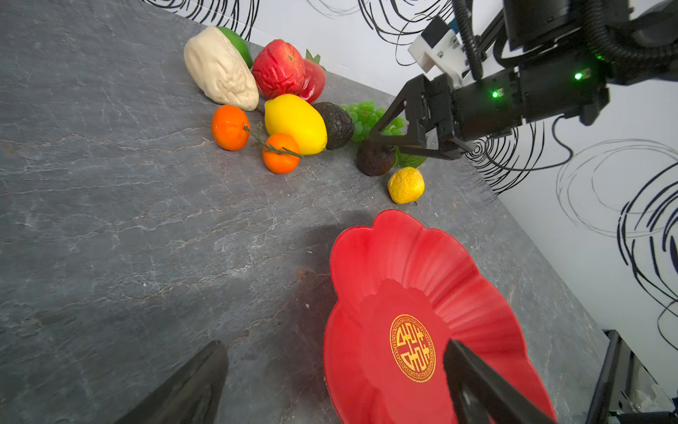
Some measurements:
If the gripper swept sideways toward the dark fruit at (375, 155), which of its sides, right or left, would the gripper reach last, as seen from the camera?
Right.
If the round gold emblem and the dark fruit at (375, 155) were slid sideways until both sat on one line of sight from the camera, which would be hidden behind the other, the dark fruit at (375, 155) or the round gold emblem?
The dark fruit.
